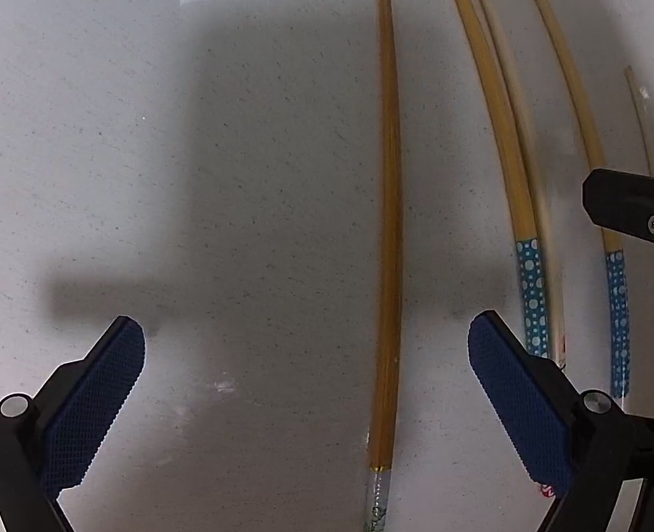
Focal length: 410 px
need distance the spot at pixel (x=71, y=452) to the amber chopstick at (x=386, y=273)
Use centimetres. 10.7 centimetres
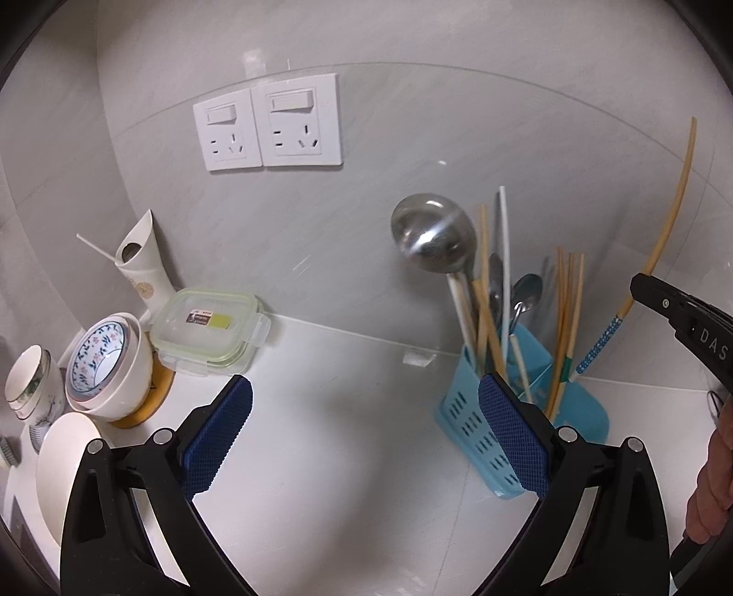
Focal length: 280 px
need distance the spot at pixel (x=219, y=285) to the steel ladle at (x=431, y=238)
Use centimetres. 38.9 centimetres
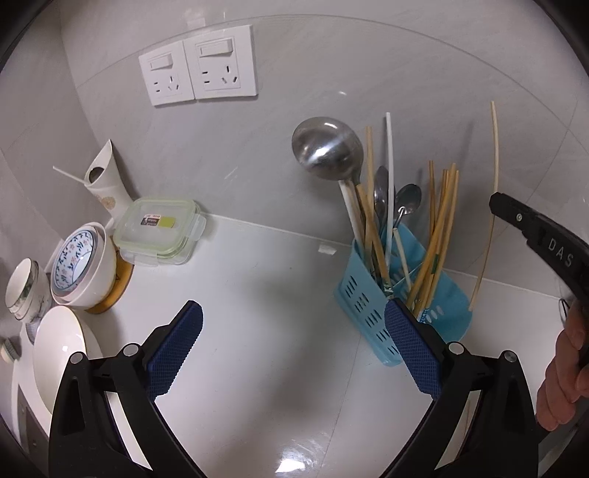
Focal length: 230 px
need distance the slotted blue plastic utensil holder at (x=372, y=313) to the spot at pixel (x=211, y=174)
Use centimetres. 31.4 centimetres
